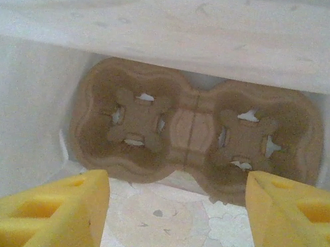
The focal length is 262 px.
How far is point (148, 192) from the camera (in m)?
0.253
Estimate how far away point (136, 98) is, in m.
0.277
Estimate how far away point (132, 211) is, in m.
0.250
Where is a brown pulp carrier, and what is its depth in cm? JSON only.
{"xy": [192, 130], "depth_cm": 22.6}
